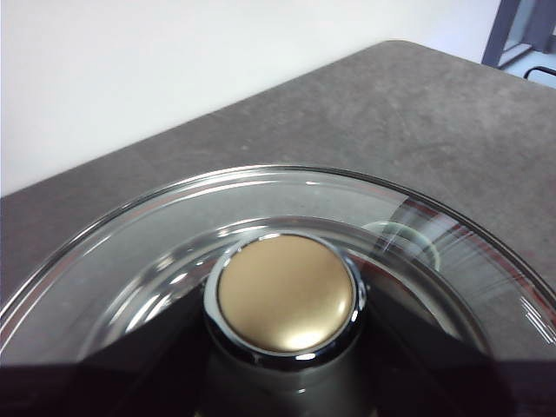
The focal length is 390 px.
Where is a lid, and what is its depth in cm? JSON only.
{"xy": [148, 256], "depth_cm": 17.9}
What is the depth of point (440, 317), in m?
0.159
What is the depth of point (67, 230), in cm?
51.7
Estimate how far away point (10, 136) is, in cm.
53.9
